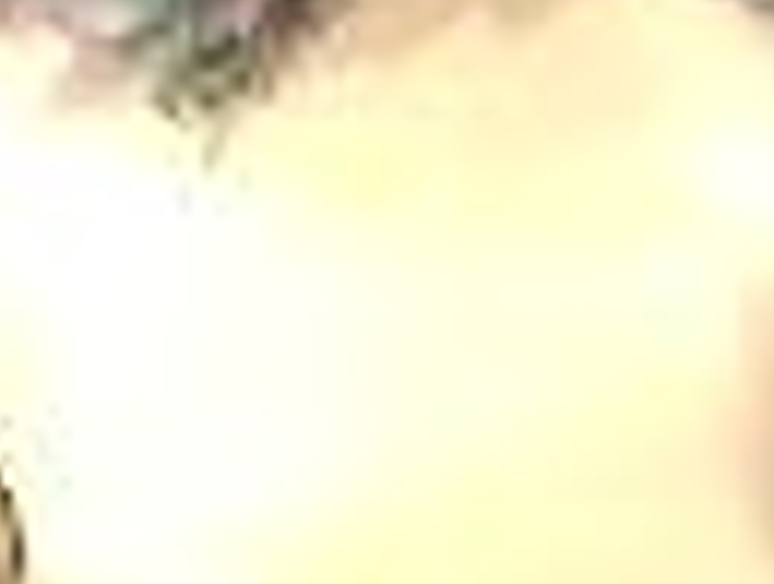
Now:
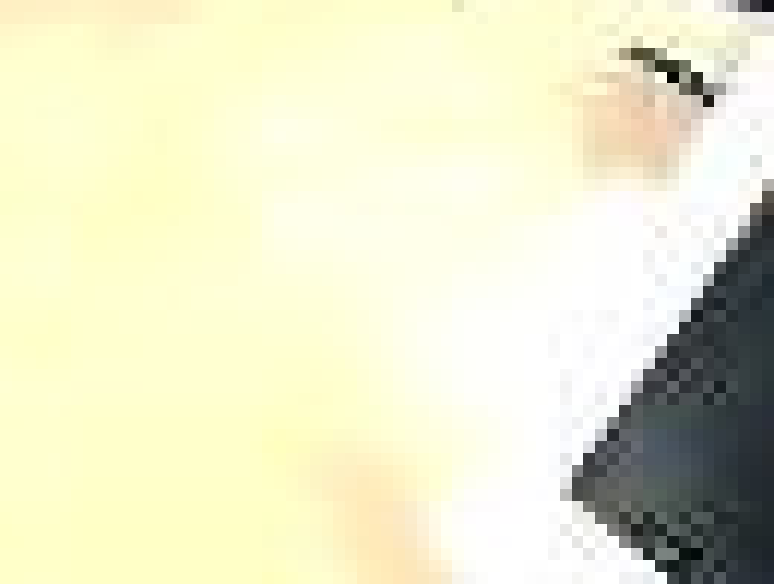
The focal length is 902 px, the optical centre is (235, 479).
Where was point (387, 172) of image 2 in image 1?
out of view
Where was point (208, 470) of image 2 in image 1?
[647, 445]
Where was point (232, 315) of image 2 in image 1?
[692, 336]
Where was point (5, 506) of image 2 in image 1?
[440, 485]
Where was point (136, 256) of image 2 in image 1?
[623, 294]
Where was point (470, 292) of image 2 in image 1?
out of view
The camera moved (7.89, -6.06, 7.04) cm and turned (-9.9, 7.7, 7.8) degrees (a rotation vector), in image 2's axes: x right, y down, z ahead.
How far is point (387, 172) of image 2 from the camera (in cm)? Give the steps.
Match in image 1: out of view, so can't triangulate
Depth ≈ 11.7 cm
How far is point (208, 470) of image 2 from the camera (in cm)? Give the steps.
Match in image 1: (647, 445)
Lens distortion: too large to triangulate
Depth ≈ 16.5 cm
